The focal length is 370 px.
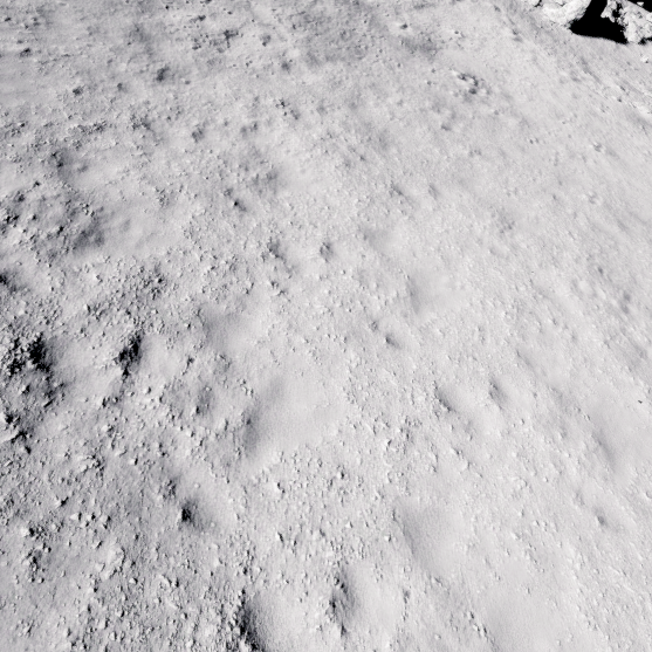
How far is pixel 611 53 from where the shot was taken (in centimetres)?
2585

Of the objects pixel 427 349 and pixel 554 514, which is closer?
pixel 554 514

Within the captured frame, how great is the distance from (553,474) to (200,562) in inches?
209

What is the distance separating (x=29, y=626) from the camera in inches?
132

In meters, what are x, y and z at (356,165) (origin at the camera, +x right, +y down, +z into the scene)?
(0.79, -4.15, 9.86)

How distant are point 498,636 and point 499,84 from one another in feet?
63.1

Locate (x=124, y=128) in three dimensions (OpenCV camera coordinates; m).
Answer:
(-4.18, -4.09, 7.88)

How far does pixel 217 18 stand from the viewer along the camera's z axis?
12.3 metres

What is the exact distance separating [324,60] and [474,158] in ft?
20.7

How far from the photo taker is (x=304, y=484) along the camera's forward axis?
4.96 metres

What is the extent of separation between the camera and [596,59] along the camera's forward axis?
24.1 metres

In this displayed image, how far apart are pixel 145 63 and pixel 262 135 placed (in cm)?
337

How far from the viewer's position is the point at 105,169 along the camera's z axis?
7069 mm

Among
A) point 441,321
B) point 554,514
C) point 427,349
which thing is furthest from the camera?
point 441,321

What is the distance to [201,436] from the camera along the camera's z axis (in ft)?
16.2

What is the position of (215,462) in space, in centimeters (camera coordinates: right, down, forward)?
(-143, 179, 482)

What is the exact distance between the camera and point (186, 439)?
4863mm

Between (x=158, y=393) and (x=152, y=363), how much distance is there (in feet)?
1.57

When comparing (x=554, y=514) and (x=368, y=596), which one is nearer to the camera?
(x=368, y=596)

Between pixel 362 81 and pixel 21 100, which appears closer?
pixel 21 100

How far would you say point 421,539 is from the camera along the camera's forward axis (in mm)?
4883

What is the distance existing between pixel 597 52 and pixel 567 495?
104 feet

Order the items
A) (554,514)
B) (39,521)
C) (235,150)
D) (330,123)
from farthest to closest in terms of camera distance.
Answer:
(330,123), (235,150), (554,514), (39,521)
